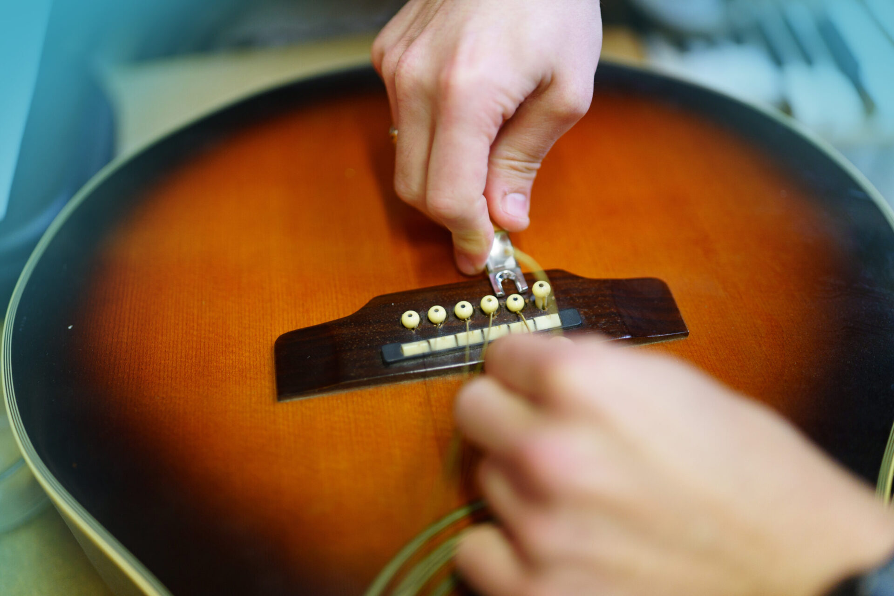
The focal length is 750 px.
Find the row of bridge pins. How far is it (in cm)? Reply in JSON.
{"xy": [486, 307], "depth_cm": 30.2}
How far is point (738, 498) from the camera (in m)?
0.21
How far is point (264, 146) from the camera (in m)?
0.38
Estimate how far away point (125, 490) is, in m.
0.26
